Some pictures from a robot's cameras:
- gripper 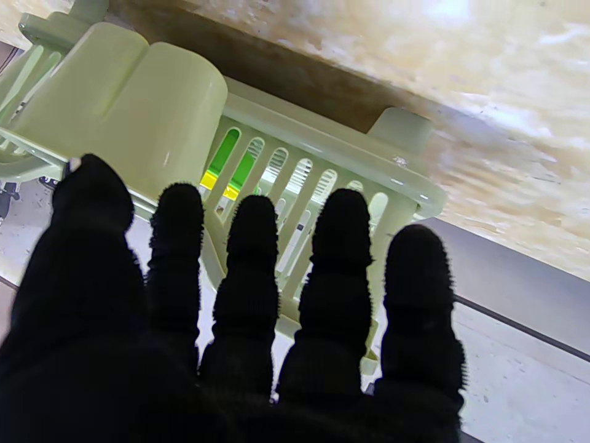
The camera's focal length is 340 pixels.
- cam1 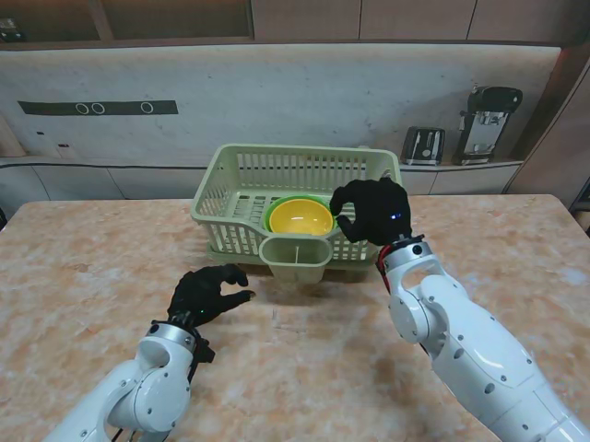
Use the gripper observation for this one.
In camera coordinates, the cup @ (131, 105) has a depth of 19.6 centimetres.
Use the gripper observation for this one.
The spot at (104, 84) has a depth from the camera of 19.9 centimetres.
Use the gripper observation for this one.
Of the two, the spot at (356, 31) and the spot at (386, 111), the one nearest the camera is the spot at (356, 31).
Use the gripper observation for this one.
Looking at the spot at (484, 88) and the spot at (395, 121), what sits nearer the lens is the spot at (484, 88).
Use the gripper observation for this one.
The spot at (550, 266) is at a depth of 50.6 centimetres.
